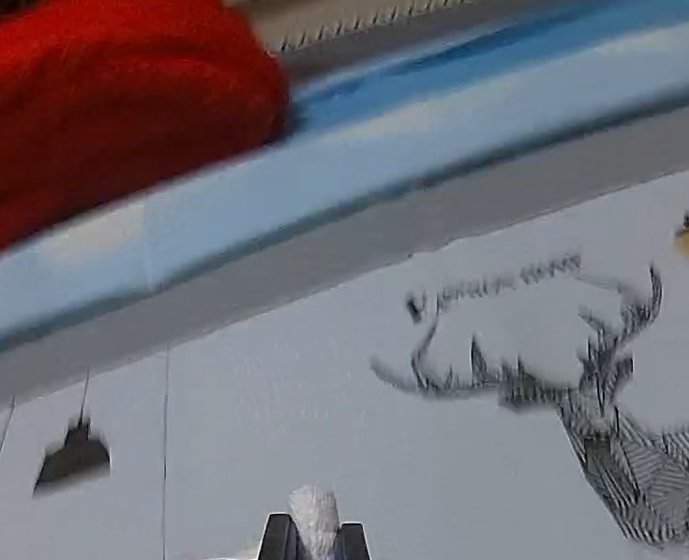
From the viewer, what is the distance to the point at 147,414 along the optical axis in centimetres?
42.6

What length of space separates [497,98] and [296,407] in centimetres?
40.2

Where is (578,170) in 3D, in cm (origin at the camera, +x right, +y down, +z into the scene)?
(18.7, -9.1, 53.9)

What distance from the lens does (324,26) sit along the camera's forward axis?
1184 millimetres

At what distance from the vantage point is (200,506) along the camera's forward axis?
1.124 feet

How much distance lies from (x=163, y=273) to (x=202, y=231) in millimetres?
54

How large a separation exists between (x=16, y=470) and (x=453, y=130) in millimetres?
456

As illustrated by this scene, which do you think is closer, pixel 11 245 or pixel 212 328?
pixel 212 328

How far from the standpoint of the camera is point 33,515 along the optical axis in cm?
37.1

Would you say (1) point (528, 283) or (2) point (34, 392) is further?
(2) point (34, 392)

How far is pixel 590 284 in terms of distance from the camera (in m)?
0.410

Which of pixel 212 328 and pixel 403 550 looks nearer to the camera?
pixel 403 550

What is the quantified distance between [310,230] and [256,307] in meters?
0.104

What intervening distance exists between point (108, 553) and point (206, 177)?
0.437 m

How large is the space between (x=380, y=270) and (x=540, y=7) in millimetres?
714

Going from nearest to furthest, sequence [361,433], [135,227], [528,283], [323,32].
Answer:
[361,433] → [528,283] → [135,227] → [323,32]

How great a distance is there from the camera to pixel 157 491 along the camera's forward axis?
0.361 meters

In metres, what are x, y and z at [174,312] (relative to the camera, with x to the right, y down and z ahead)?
(-0.129, 0.024, 0.524)

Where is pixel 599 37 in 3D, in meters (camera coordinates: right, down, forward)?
(0.315, -0.307, 0.799)

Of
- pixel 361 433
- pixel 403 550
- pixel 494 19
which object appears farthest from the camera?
pixel 494 19

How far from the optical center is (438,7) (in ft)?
3.806

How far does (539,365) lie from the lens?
14.24 inches

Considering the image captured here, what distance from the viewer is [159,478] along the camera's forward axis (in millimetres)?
370
